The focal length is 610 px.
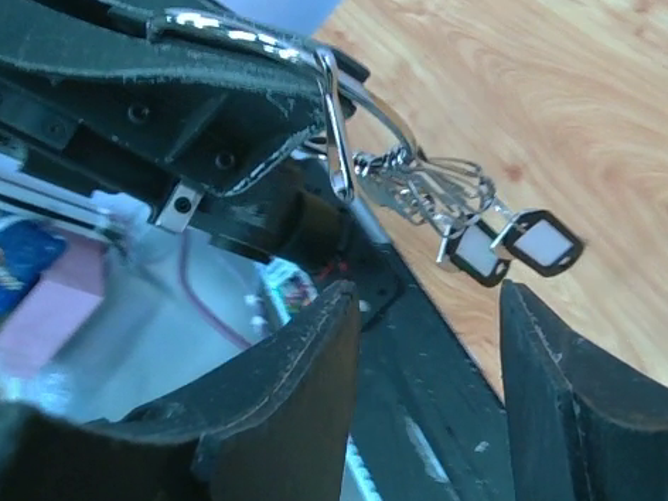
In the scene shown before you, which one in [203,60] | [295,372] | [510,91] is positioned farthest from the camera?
[510,91]

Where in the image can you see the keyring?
(405,139)

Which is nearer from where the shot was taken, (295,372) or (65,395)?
(295,372)

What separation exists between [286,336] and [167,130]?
116mm

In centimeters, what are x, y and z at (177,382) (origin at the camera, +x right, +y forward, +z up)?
(-15.8, 66.8, -13.7)

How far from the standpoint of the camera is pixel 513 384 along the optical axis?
0.116 metres

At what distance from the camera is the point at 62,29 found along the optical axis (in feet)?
0.580

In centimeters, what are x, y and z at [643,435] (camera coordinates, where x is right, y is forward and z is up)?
(2.4, 4.4, -1.4)

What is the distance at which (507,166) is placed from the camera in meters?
0.466

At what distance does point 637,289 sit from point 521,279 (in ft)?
0.276

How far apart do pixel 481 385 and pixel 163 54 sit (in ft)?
1.091

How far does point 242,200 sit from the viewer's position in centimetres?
45.4

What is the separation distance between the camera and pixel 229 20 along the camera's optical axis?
0.539ft

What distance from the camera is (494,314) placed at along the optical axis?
0.436 metres

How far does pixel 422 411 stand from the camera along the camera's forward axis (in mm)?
450

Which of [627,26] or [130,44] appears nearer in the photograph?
[130,44]

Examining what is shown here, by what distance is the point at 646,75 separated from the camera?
40.5cm

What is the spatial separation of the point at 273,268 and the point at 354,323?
1.571 ft
